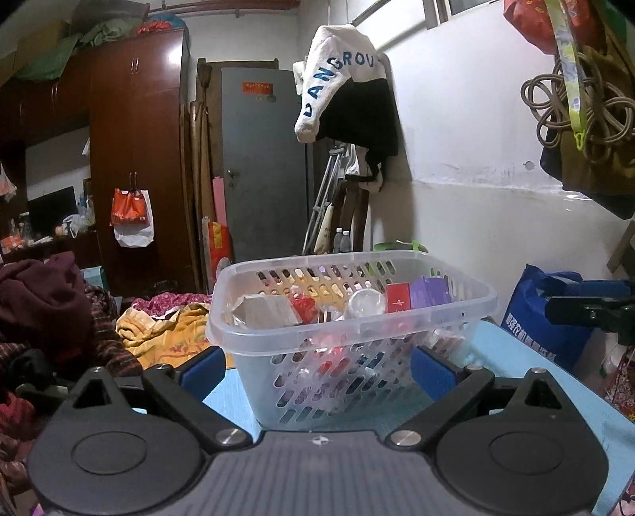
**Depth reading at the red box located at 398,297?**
27.6 cm

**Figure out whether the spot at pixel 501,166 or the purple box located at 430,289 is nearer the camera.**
The purple box located at 430,289

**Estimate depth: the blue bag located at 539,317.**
55.6 cm

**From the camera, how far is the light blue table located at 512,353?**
37.1 cm

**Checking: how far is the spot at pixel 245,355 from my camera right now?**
22.6 cm

